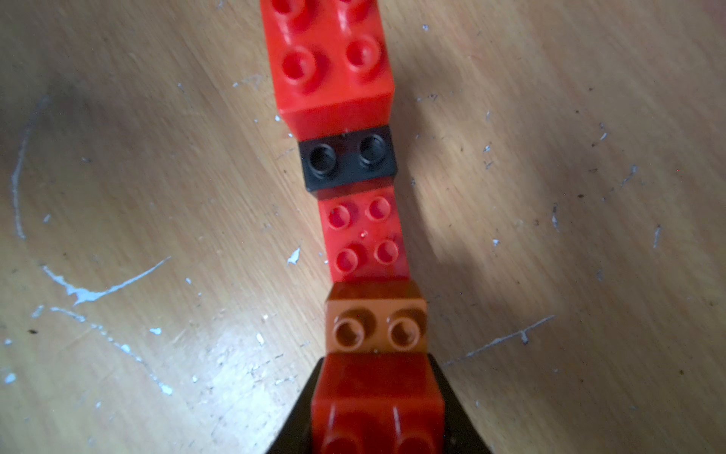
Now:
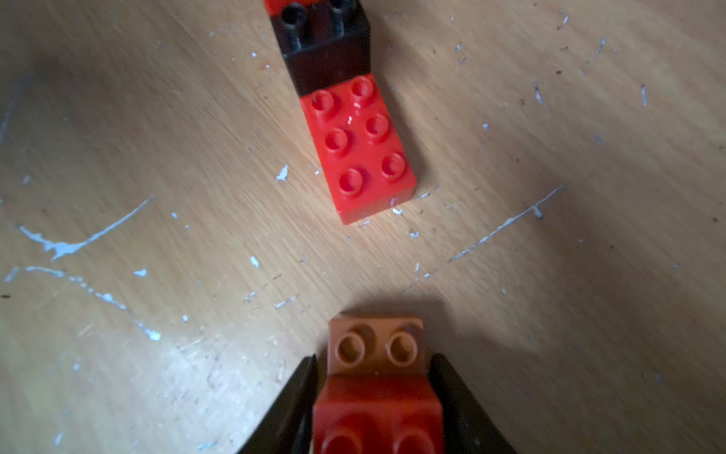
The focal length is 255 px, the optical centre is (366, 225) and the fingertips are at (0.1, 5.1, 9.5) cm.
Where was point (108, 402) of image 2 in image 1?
[126, 439]
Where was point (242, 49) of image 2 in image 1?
[266, 110]
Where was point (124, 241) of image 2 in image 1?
[141, 297]
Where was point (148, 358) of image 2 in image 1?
[161, 409]
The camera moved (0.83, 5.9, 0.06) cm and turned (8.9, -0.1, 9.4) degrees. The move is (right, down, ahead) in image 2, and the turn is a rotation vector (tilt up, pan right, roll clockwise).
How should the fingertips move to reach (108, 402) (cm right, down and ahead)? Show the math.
Match in image 1: (126, 439)
Lens distortion: small
With the camera's turn undone = (126, 439) rotated by (-8.9, 0.1, -9.4) degrees = (132, 563)
Parallax in y = 563 - 402 = 161 px
Pixels from centre = 563 - 225 = 338 px
Depth = (focal length · move down - pixels from centre · move ahead) / parallax = (255 · 5.9 - 338 · 0.06) / 161 = (1504.5 - 20.28) / 161 = 1484.22 / 161 = 9.2 cm
Right of the camera ≈ -9.3 cm
Down from the camera ≈ 6.0 cm
From the fingertips = (right, down, depth) - fingertips = (-9.3, 6.0, 9.2) - (0.1, 5.1, 9.5) = (-9.4, 0.9, -0.3) cm
Between the fingers? no
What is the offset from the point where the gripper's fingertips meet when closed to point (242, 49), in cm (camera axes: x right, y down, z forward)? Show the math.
Match in image 1: (266, 110)
Lens distortion: small
With the camera's turn undone = (266, 110) rotated by (-8.9, 0.1, -9.4) degrees = (258, 171)
Parallax in y = 171 - 49 = 122 px
Pixels from centre = 171 - 225 = -54 px
Depth = (focal length · move down - pixels from centre · move ahead) / parallax = (255 · 5.9 - (-54) · 0.06) / 122 = (1504.5 - (-3.24)) / 122 = 1507.74 / 122 = 12.4 cm
Right of the camera ≈ -6.0 cm
Down from the camera ≈ -8.0 cm
From the fingertips = (right, down, depth) - fingertips = (-6.0, -8.0, 12.4) - (0.1, 5.1, 9.5) = (-6.1, -13.1, 2.9) cm
Between the fingers? no
